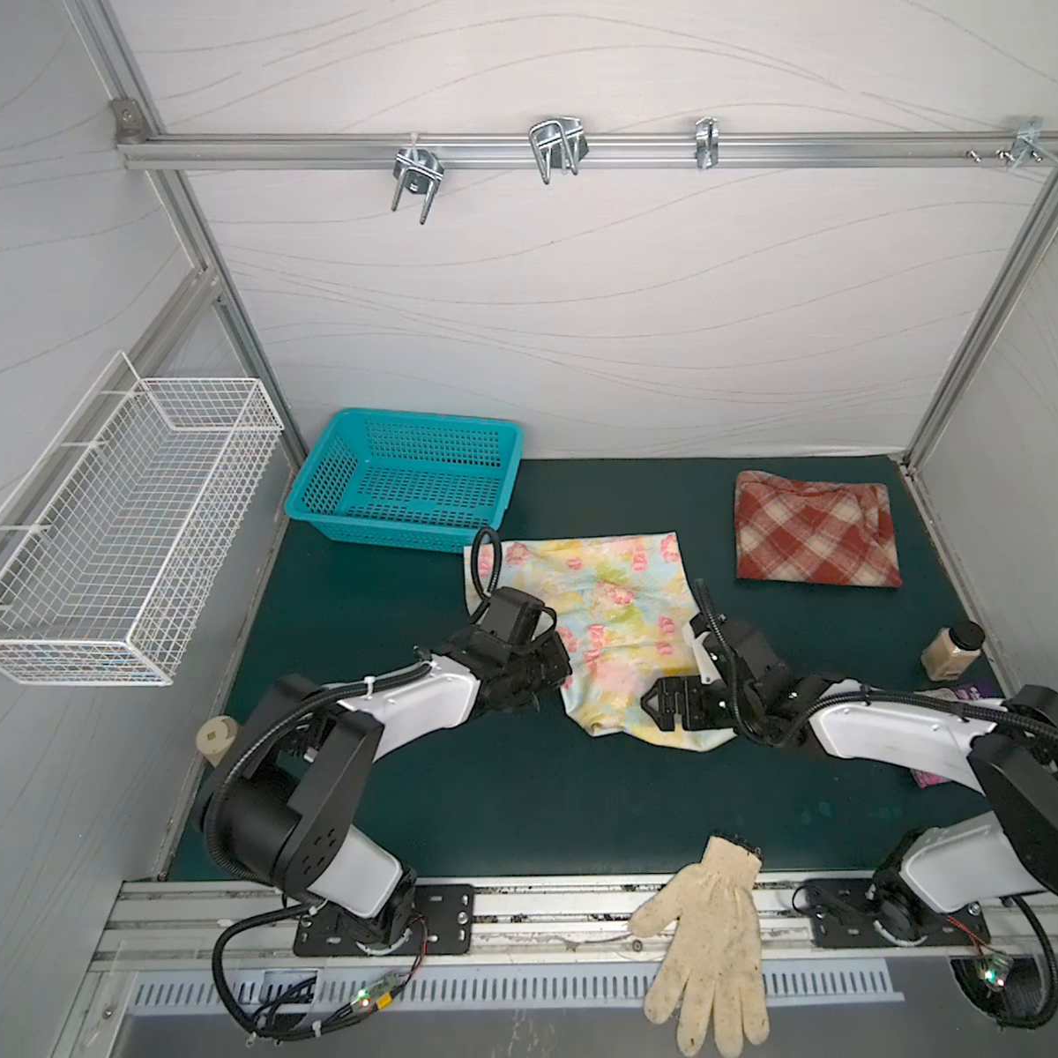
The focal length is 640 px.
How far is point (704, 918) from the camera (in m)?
0.752
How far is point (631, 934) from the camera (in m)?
0.743
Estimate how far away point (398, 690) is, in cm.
54.9
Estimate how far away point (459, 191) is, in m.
0.883
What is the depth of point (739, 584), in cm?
105.6
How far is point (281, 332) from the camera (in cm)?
105.3
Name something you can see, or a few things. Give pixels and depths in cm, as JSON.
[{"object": "red plaid skirt", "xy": [812, 532], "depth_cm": 109.9}, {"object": "metal U-bolt hook", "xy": [419, 168], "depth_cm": 80.4}, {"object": "small metal clip", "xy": [706, 146], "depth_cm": 80.1}, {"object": "beige knitted glove", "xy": [707, 977], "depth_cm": 71.4}, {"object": "horizontal aluminium rail", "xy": [586, 148], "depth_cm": 78.7}, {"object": "metal double hook", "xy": [561, 141], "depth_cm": 78.9}]
